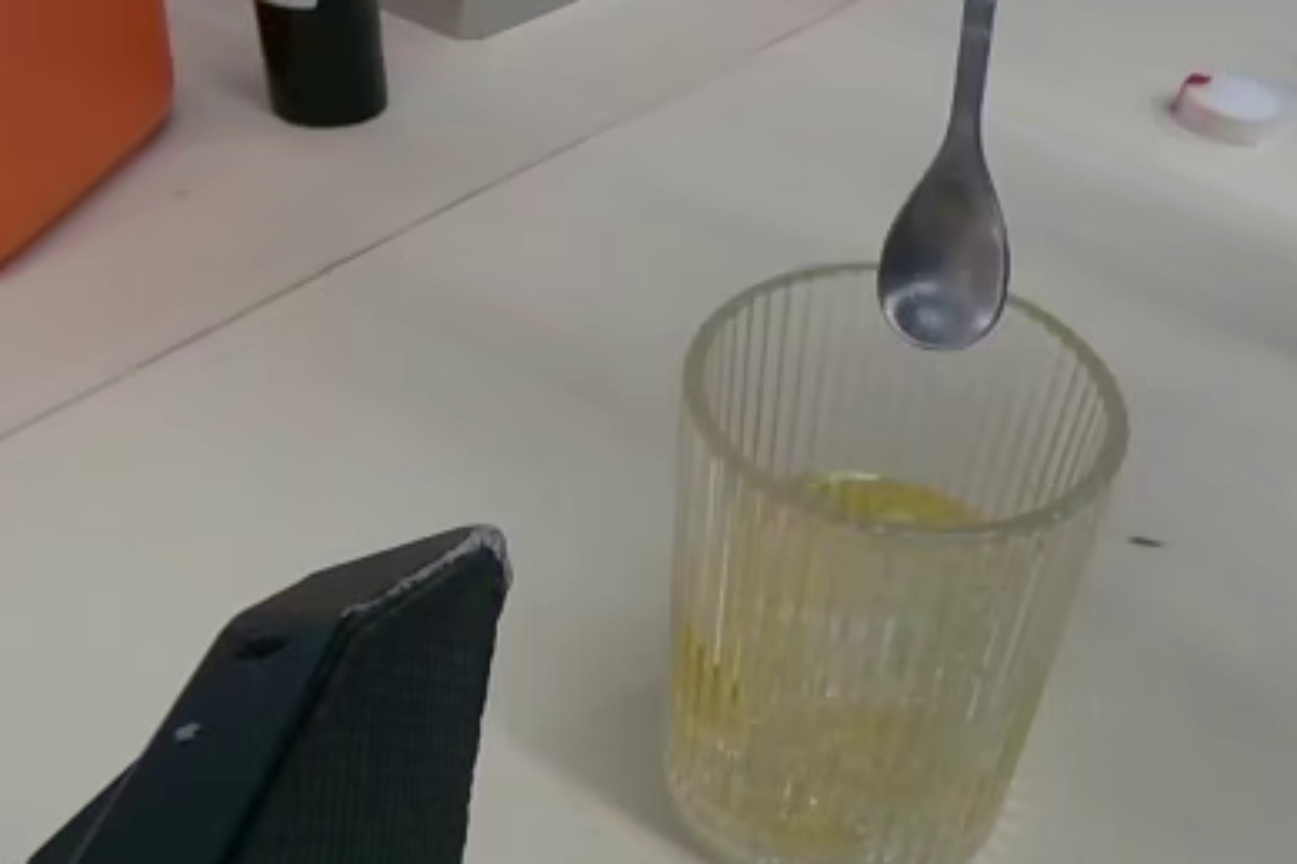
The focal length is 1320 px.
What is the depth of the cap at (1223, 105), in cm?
48.8
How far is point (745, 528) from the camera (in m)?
0.20
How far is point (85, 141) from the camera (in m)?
0.36
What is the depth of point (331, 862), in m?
0.07
